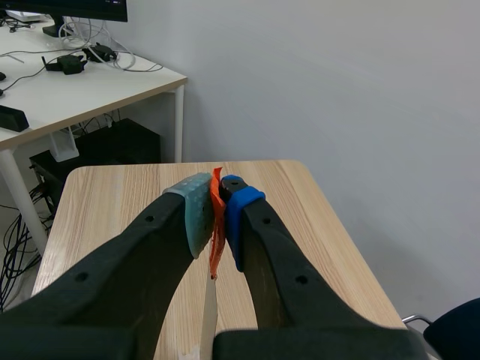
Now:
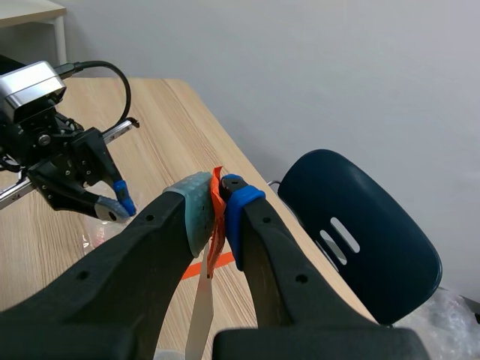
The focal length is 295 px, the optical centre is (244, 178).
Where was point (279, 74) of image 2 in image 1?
[423, 154]
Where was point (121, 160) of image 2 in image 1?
[221, 291]
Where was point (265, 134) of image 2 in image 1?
[394, 221]
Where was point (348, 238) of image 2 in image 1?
out of view
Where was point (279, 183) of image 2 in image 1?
[427, 322]
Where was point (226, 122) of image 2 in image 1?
[343, 201]
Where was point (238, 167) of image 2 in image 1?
[373, 311]
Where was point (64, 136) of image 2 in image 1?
out of view
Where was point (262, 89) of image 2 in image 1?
[397, 170]
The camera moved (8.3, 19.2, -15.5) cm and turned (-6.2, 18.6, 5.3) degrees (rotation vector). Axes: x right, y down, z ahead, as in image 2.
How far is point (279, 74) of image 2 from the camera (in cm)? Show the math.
Match in image 1: (423, 154)
Lens distortion: small
Corrected for the turn = (423, 154) rotated by (6.2, -18.6, -5.3) degrees = (308, 116)
Shift in y = 116 - 74 = 42 px
Pixels from centre = 116 - 178 = -62 px
Depth = (focal length × move down - pixels from centre × move ahead) / shift = (295 × 19.2 - (-62) × (-15.5)) / 42 = (5664 - 961) / 42 = 4703 / 42 = 112.0 cm
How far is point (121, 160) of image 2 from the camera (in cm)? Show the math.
Match in image 1: (221, 291)
Lens distortion: small
Corrected for the turn = (221, 291) rotated by (6.2, -18.6, -5.3) degrees = (131, 269)
Shift in y = 269 - 160 = 109 px
Pixels from centre = 269 - 178 = 91 px
Depth = (focal length × move down - pixels from centre × move ahead) / shift = (295 × 19.2 - 91 × (-15.5)) / 109 = (5664 - (-1410.5)) / 109 = 7074.5 / 109 = 64.9 cm
